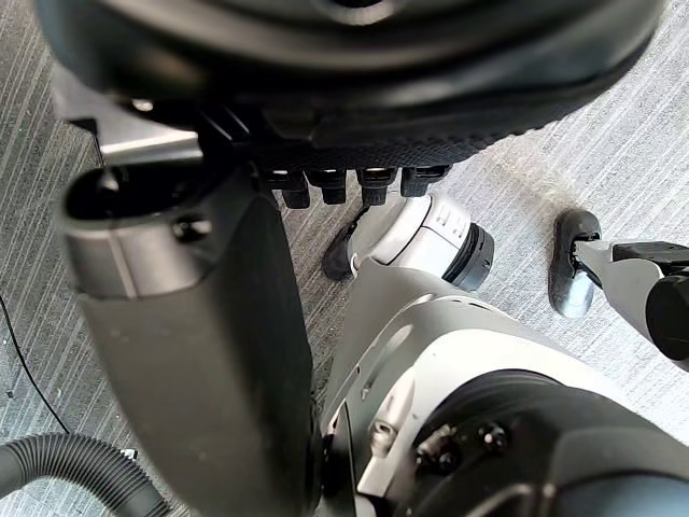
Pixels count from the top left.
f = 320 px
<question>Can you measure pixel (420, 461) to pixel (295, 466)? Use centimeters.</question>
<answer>4.1 cm.</answer>
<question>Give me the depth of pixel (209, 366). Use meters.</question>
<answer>0.053 m.</answer>
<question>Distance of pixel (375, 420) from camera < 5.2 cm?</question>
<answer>No.</answer>
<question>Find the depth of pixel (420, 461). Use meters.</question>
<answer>0.096 m.</answer>
